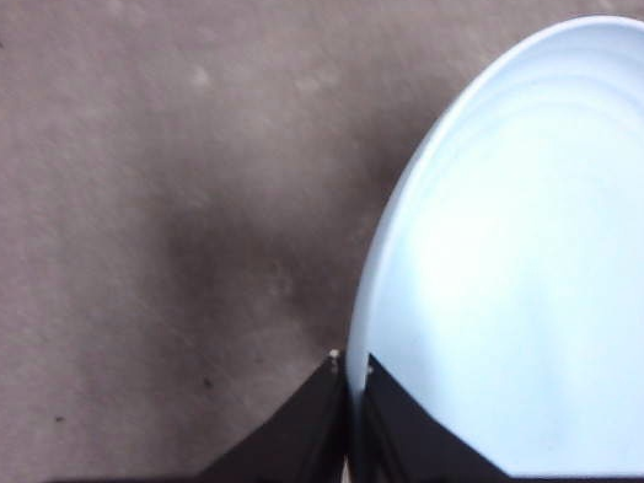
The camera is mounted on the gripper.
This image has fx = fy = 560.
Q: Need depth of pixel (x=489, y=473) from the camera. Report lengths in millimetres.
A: Pixel (x=489, y=473) sits about 76 mm away.
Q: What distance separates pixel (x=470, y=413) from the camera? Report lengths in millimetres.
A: The depth is 162 mm.
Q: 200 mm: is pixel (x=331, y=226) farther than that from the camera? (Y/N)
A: Y
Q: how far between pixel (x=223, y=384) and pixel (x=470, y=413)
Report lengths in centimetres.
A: 17.1 cm or so.
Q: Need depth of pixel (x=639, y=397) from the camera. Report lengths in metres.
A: Close to 0.197 m.
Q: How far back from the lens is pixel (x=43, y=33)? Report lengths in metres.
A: That's 0.386 m.
